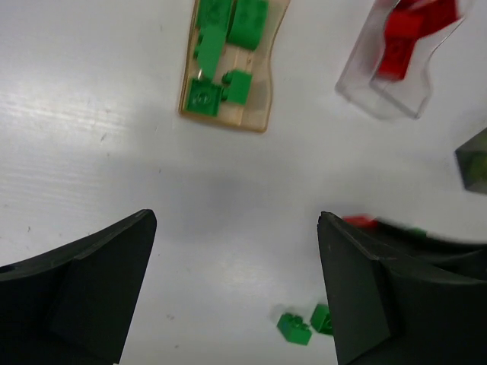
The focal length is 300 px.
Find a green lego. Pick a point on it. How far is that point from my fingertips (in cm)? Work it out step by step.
Where the fingertips would meet: pixel (231, 218), depth: about 14.9 cm
Green lego: pixel (297, 332), depth: about 36.7 cm
Forward = object depth - fingertip depth = 36.7 - 14.9 = 21.8 cm
Right of the fingertips: about 7.2 cm
Down from the fingertips: about 16.6 cm
Straight-line distance = sqrt(forward^2 + right^2 + down^2) = sqrt(21.8^2 + 7.2^2 + 16.6^2) = 28.3 cm
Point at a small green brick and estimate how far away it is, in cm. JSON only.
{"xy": [320, 318], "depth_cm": 39.3}
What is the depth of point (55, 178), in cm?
28.0
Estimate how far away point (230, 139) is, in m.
0.328
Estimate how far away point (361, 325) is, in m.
0.088
